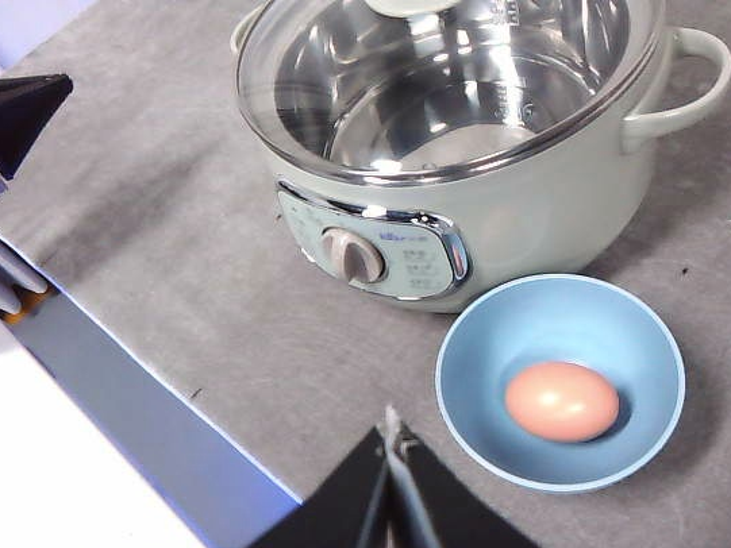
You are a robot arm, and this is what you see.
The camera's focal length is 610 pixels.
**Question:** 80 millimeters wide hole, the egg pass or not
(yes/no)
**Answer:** yes

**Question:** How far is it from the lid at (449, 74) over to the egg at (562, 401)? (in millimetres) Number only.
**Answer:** 263

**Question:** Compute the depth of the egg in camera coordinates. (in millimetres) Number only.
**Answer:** 320

